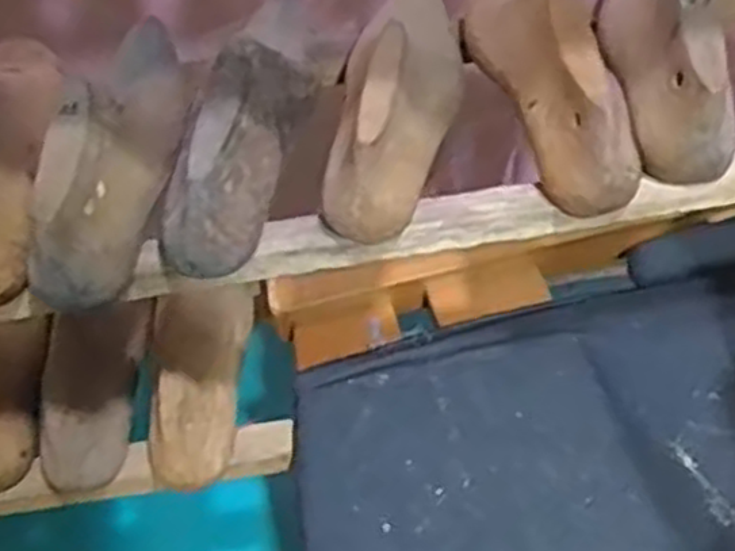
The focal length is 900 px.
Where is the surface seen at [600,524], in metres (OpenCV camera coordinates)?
(0.145, 0.155, 0.566)

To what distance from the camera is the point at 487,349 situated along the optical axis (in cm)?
65.0

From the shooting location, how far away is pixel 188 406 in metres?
0.61

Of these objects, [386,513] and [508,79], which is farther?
[386,513]

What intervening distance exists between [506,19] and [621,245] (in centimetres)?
24.8

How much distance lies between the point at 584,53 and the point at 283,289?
12.07 inches

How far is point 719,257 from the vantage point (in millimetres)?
677

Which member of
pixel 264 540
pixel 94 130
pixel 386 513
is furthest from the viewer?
pixel 264 540

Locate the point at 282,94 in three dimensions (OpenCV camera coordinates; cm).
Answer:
(-5.1, -10.8, 53.5)

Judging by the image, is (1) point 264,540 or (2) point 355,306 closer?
(2) point 355,306

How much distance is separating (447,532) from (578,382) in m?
0.14

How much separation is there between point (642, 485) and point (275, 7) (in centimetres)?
40.4

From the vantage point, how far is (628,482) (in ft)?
1.93

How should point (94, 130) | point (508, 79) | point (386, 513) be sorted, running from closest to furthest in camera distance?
point (94, 130) < point (508, 79) < point (386, 513)

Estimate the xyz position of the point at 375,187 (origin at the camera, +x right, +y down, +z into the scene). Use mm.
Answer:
(4, -46, 467)

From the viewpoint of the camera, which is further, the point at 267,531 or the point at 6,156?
the point at 267,531

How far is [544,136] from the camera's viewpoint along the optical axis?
49.8cm

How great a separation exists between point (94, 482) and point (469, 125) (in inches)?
24.79

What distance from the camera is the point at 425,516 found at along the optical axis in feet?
1.90

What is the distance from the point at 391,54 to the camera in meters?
0.49

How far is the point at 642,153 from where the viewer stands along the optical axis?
1.635ft

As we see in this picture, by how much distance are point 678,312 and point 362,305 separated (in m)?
0.23

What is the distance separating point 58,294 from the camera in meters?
0.46
